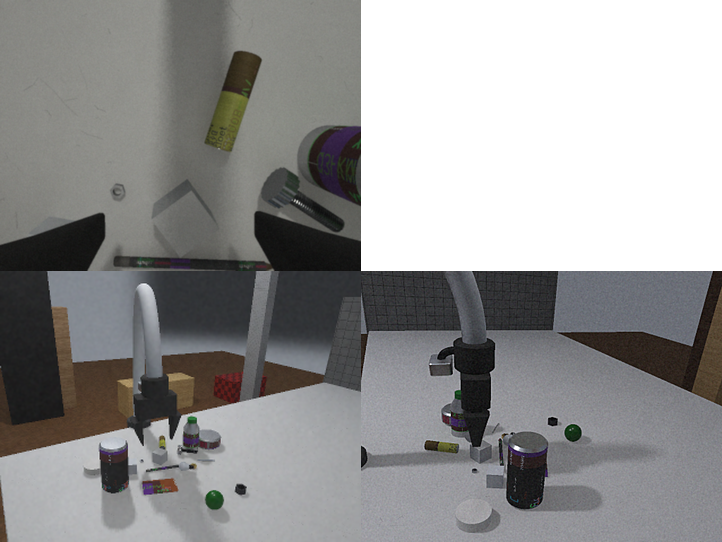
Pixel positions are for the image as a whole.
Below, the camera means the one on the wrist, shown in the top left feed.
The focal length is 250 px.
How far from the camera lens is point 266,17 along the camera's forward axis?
19.5 cm

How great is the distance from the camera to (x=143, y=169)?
197 mm

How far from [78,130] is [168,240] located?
0.104 metres

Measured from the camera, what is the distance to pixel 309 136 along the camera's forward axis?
0.648 feet

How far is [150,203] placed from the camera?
0.653 ft

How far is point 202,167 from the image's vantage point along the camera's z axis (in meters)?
0.200

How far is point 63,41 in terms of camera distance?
18.8 cm

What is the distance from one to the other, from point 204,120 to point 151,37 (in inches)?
2.89

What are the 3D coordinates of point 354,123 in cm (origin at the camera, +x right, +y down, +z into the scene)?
(13.9, -1.0, 20.4)

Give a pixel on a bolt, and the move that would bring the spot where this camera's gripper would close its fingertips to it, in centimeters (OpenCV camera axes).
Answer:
[285, 192], offset (7.2, -1.0, 3.4)

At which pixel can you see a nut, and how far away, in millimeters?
[114,193], 194 millimeters

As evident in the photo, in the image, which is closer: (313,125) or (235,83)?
(235,83)

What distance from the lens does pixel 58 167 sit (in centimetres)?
19.3

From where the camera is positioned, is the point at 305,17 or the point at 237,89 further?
the point at 305,17

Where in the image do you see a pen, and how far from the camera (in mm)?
(190, 263), 197 mm

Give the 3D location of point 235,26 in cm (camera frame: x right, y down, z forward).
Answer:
(4.2, -8.3, 19.4)

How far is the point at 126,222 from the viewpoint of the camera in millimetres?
199

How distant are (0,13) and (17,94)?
58 millimetres

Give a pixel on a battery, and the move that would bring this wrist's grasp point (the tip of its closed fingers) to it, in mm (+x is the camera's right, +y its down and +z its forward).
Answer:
(233, 100), offset (37, -73, 36)

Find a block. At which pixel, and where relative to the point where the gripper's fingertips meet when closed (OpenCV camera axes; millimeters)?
(183, 218), offset (2, 5, 27)

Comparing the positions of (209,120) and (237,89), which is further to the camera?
(209,120)

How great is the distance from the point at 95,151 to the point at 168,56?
0.300 feet
